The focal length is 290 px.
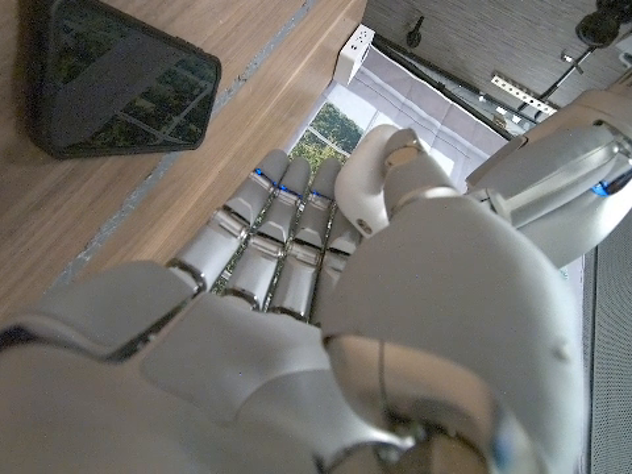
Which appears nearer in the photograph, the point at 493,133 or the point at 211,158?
the point at 211,158

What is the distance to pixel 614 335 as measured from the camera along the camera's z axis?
126.5 cm

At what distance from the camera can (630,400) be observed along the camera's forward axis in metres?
1.16

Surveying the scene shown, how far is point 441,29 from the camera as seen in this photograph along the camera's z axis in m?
1.56

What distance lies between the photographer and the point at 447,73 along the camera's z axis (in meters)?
1.70

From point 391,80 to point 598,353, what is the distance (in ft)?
4.38

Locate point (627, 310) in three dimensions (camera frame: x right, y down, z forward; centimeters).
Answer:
(138.3, 30.3, 132.0)

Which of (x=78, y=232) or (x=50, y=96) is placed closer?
(x=50, y=96)

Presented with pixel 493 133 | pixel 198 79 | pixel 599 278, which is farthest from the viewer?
pixel 599 278

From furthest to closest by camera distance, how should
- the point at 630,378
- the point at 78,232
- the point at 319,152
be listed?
the point at 630,378, the point at 319,152, the point at 78,232

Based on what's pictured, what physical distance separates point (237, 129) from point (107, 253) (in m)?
0.22

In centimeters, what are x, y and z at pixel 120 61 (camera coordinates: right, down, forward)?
(-12.5, -10.4, 18.8)

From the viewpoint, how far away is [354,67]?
2.512ft

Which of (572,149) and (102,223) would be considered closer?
(572,149)

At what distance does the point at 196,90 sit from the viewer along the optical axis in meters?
0.27

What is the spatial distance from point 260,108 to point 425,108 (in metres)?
0.63

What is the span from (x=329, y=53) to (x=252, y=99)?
337 millimetres

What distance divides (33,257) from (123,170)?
0.287 ft

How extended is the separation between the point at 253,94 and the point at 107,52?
0.815 feet

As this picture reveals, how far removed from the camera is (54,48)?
5.89 inches

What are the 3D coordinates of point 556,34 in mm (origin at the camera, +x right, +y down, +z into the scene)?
(1102, -856, 1398)

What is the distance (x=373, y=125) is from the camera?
2.610ft

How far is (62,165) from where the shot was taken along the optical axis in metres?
0.20
